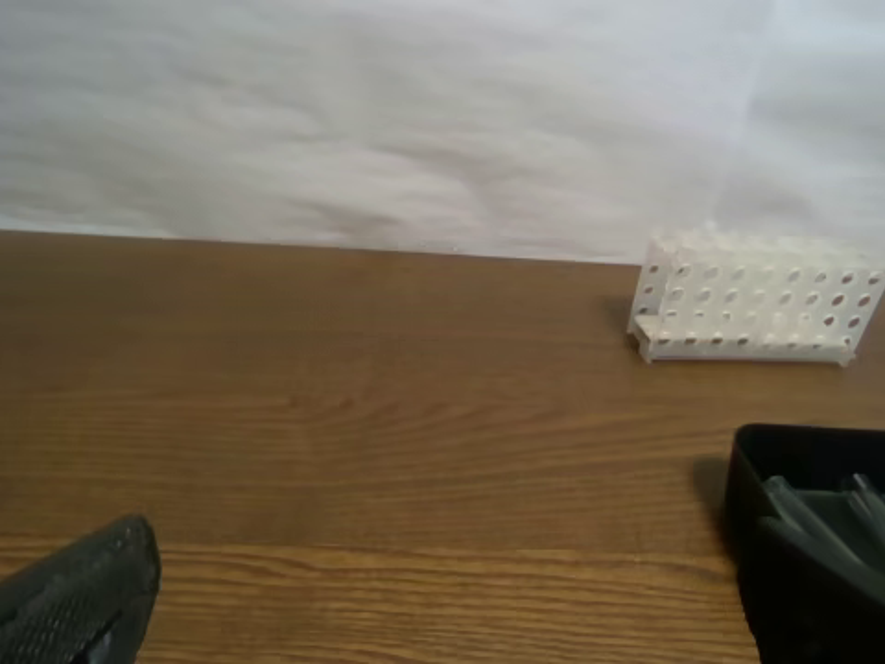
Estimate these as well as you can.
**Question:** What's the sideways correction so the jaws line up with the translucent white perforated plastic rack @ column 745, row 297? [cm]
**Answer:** 21.9 cm right.

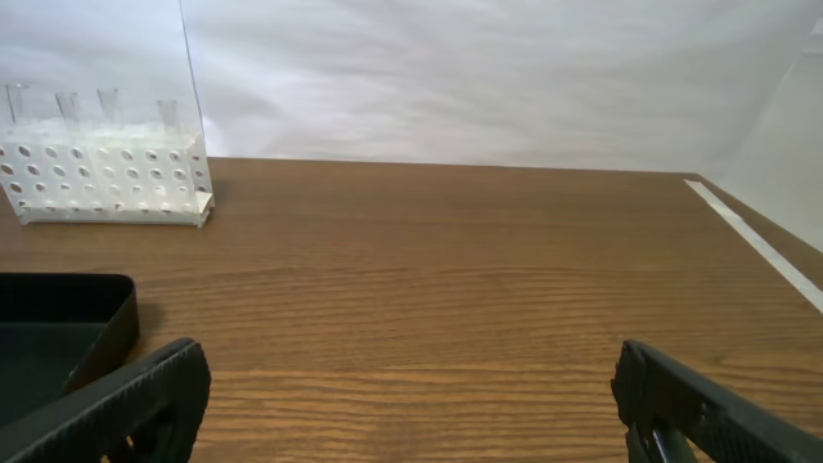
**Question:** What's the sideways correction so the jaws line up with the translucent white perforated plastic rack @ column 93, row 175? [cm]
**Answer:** 32.9 cm left.

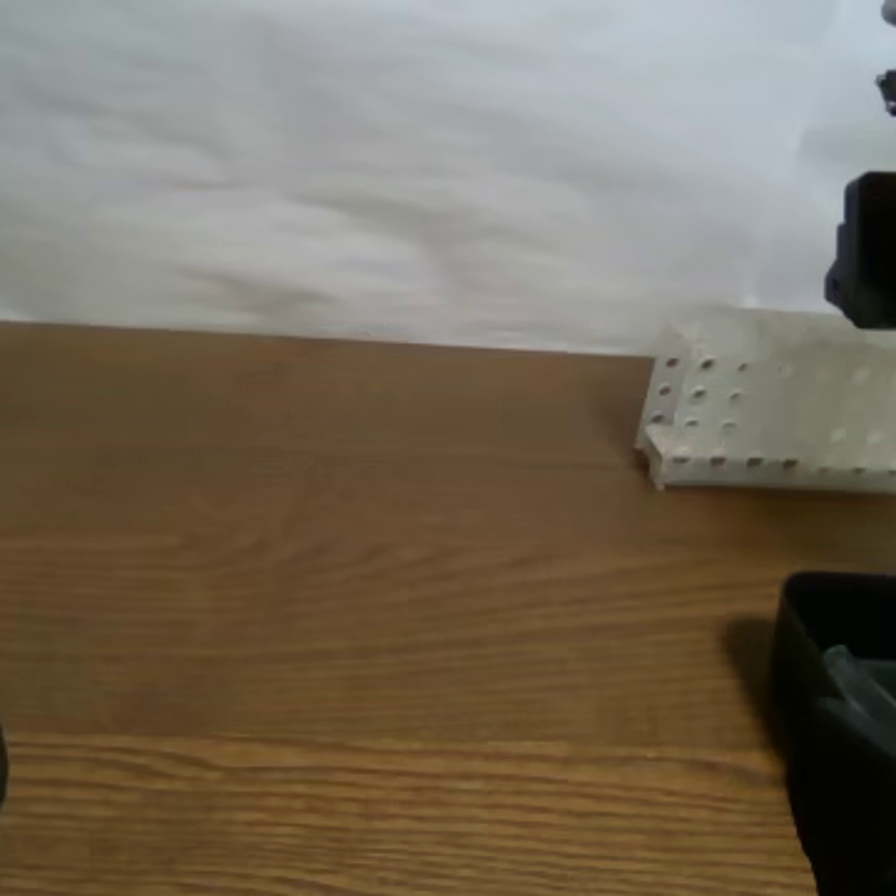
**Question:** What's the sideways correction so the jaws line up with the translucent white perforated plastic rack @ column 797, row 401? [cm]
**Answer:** 21.9 cm right.

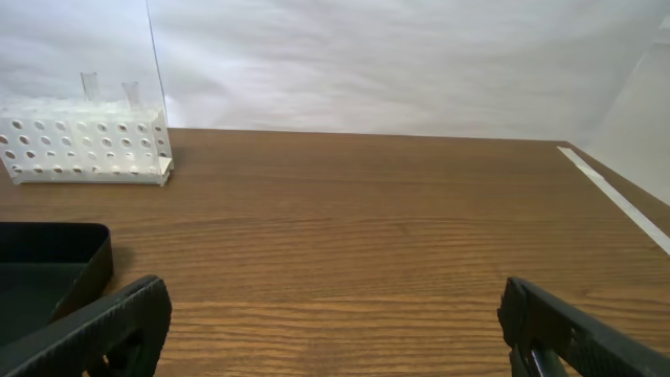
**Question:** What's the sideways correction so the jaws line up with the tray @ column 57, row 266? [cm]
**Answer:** 26.6 cm left.

